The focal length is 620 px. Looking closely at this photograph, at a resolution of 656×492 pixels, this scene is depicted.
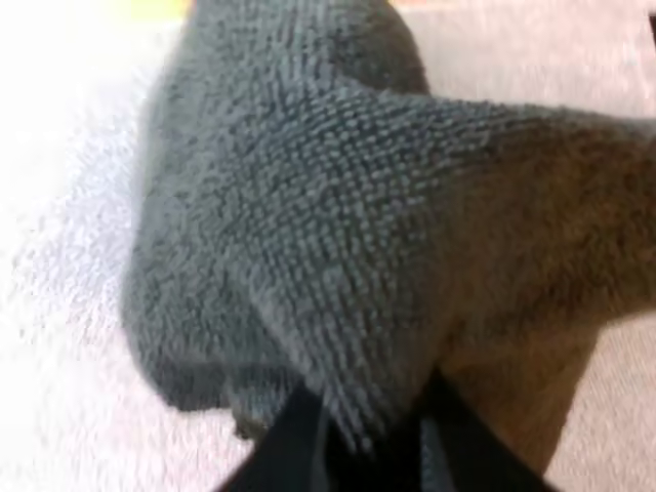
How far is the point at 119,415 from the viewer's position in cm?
30.1

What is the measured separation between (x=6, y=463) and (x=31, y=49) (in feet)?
0.717

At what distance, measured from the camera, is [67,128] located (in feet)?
1.104

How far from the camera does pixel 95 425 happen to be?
300 millimetres

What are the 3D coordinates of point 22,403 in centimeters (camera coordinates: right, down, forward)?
(-15.1, 7.1, 30.4)

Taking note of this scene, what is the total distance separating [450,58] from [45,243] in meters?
0.234

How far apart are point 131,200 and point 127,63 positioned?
78mm

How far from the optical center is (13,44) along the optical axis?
348 millimetres

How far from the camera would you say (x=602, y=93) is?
332 mm

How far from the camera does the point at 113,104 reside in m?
0.338

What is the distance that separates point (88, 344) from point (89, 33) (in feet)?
0.565

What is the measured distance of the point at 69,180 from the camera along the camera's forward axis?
1.082 feet

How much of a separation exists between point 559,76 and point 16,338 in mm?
310

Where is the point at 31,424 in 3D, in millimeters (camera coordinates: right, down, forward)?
(-146, 81, 302)

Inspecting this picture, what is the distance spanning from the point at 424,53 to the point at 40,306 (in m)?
0.239

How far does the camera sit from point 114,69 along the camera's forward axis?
34.3cm

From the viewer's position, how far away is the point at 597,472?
0.286m

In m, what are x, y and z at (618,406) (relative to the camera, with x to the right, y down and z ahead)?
(0.132, 0.070, 0.294)
